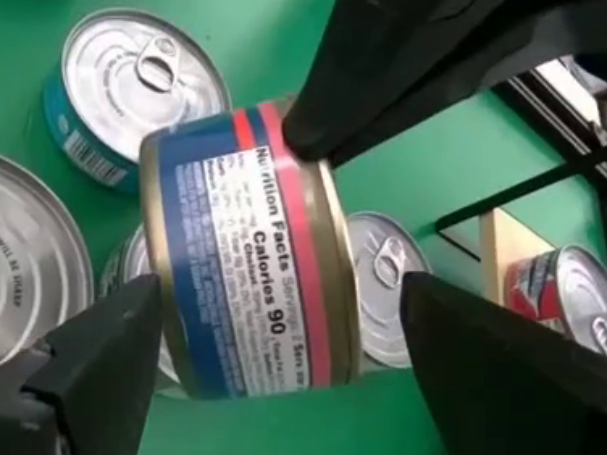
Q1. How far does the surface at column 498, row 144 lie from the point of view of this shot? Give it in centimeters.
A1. 52.4 centimeters

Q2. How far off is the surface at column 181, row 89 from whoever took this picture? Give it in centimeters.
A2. 24.7 centimeters

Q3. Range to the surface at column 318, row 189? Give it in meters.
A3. 0.119 meters

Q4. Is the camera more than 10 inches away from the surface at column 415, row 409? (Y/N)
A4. Y

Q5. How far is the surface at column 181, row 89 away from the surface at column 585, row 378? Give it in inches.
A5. 8.6 inches

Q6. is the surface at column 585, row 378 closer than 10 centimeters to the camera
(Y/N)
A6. Y

